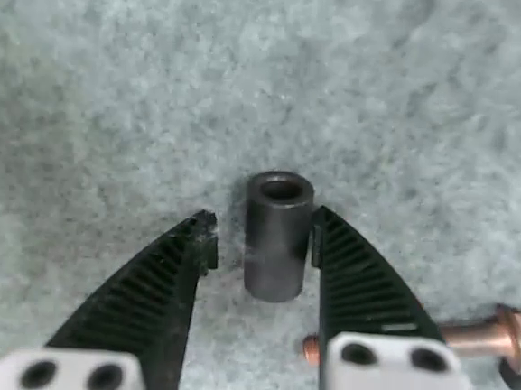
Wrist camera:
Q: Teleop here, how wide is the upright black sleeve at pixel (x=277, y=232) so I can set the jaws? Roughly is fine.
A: Approximately 17 millimetres.
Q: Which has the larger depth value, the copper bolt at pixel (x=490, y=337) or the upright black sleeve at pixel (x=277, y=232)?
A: The copper bolt.
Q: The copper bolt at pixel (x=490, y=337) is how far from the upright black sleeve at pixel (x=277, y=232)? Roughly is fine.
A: Approximately 82 millimetres.
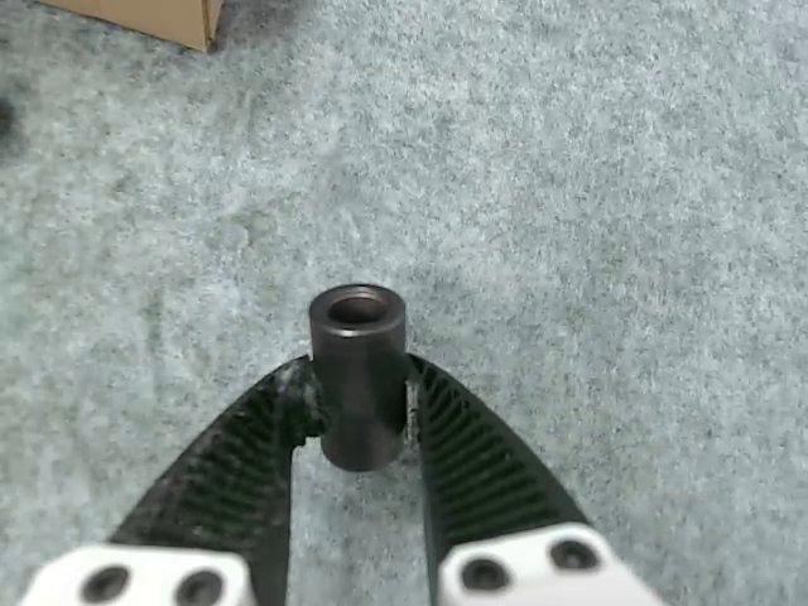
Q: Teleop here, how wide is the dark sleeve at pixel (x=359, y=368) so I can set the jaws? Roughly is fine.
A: Approximately 19 millimetres.
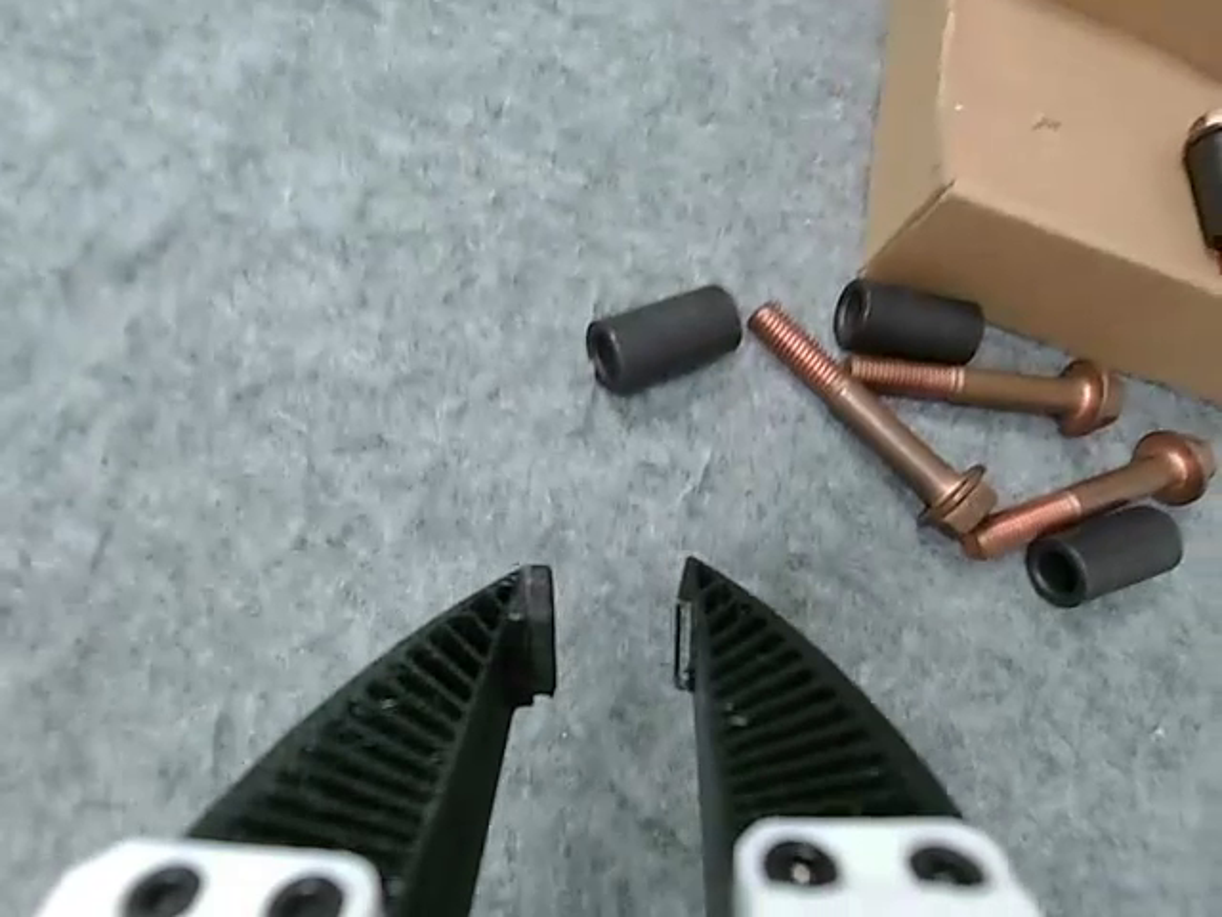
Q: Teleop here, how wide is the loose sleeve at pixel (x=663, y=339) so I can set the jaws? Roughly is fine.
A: Approximately 20 millimetres.
